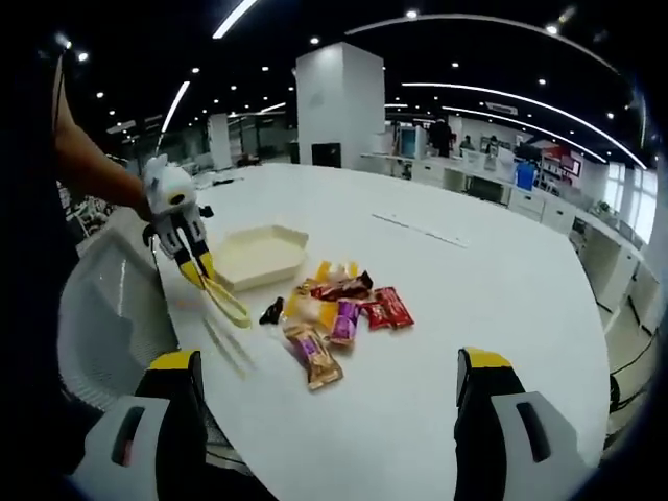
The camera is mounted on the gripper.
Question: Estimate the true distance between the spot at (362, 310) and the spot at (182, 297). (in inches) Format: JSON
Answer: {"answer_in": 12.4}

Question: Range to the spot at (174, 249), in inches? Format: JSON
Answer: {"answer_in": 10.4}

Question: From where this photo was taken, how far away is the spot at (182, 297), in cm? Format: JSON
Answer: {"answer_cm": 33.2}

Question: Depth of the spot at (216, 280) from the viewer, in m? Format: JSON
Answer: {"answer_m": 0.355}

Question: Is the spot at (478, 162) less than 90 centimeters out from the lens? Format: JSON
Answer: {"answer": false}

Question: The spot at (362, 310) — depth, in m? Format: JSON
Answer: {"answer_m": 0.308}

